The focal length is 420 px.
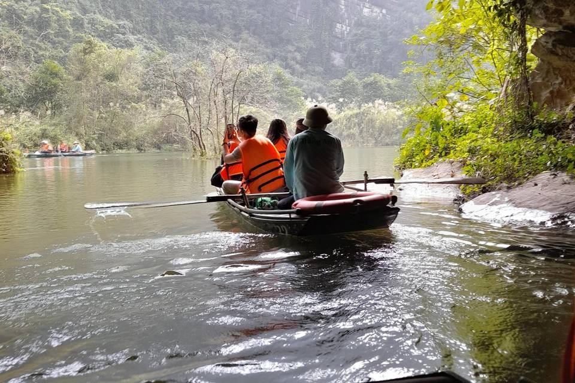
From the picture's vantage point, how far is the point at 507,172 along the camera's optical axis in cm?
592

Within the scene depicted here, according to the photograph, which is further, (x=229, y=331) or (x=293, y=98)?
(x=293, y=98)

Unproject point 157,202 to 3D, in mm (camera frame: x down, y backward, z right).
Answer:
(142, -5406, -1658)

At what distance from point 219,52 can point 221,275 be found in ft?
72.2

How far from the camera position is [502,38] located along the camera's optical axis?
24.0 feet

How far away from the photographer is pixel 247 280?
3256mm

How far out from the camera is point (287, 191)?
17.1 ft

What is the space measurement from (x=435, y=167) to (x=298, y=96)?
3817cm

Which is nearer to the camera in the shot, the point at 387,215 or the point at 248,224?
the point at 387,215

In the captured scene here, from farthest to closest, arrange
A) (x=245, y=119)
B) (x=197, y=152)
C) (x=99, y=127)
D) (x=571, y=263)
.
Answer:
(x=99, y=127) → (x=197, y=152) → (x=245, y=119) → (x=571, y=263)

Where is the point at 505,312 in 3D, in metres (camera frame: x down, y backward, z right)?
(0.70, -2.46, 1.27)

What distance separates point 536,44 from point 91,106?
36754mm

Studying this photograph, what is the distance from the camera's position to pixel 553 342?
207 centimetres

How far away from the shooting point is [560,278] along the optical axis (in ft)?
9.73

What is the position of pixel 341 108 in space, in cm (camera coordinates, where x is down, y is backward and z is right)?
(-981, -4962, 629)

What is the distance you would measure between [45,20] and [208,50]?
91.6ft

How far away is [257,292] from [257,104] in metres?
21.8

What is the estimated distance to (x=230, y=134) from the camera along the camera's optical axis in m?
6.76

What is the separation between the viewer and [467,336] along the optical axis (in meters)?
2.19

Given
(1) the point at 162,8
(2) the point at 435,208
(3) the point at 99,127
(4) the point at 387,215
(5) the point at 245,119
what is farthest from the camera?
(1) the point at 162,8

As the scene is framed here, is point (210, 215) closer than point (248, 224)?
No

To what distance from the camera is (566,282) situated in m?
2.89

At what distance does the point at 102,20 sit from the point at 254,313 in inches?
2209
